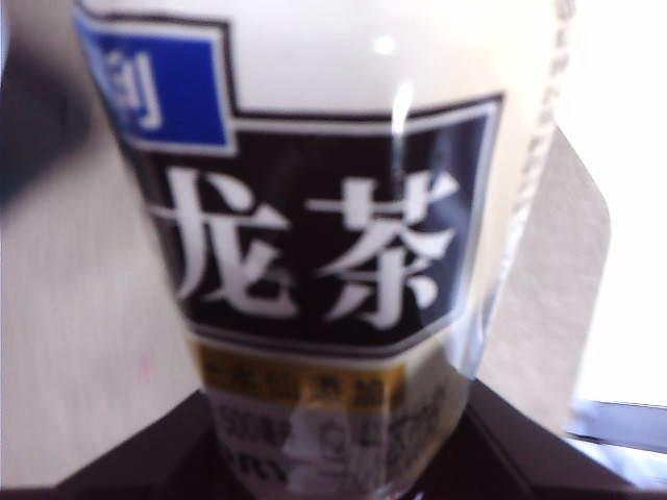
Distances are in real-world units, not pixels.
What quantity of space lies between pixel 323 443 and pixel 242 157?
1.69 inches

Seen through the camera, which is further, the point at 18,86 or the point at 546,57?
the point at 18,86

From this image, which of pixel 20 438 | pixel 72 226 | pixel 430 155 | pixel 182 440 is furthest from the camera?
pixel 72 226

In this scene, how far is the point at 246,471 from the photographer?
0.076 metres

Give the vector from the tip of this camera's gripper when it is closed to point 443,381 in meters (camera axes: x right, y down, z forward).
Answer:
(0.015, -0.008, -0.048)

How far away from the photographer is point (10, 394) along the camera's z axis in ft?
0.753

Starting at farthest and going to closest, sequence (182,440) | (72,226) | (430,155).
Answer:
1. (72,226)
2. (182,440)
3. (430,155)

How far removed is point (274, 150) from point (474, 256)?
0.036 m

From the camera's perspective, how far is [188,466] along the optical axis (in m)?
0.075

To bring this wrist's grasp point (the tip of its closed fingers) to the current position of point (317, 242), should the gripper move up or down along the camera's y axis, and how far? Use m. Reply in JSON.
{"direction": "up", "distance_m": 0.030}

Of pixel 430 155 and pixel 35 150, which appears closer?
pixel 430 155

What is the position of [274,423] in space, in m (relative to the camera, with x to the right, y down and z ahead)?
(-0.010, 0.026, 0.069)

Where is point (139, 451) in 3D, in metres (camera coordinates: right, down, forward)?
(-0.032, 0.032, 0.075)

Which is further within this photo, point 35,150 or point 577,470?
point 35,150

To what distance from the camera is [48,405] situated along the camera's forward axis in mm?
239

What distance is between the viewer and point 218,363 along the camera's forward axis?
0.067 meters

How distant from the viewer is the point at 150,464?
7.2 centimetres

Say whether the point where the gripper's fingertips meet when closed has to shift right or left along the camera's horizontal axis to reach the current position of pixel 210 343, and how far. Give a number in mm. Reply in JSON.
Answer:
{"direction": "left", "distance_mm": 19}

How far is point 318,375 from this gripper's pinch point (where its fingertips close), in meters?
0.061

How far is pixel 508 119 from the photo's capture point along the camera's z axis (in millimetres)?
63

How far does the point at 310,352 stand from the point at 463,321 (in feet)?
0.089

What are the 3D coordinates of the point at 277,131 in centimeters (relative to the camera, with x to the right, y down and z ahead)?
(-0.7, -1.2, 5.0)

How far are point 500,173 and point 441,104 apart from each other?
2.0 centimetres

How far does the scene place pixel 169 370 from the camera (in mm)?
280

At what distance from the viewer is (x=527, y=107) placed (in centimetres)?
6.5

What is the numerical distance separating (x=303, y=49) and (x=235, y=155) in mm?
13

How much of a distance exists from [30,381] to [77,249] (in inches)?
2.77
